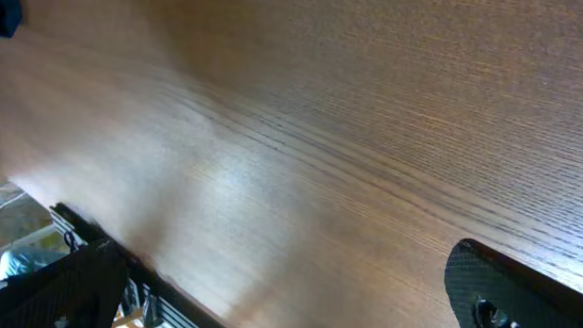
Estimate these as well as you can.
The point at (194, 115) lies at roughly 36.2cm from the camera.
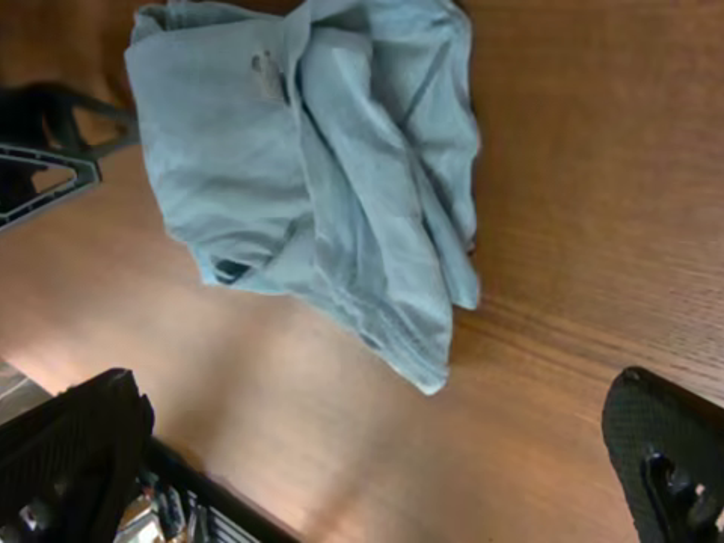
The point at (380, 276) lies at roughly 23.9cm from the camera.
